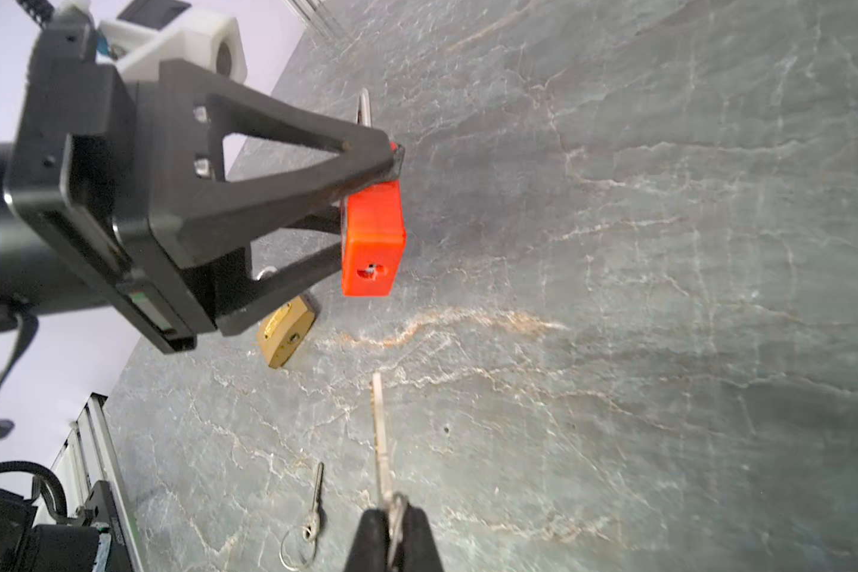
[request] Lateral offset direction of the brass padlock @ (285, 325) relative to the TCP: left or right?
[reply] left
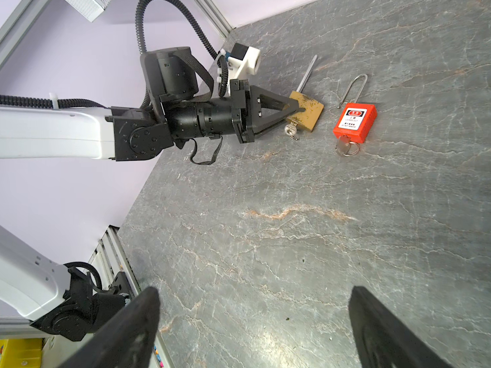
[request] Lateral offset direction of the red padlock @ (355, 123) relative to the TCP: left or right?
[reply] right
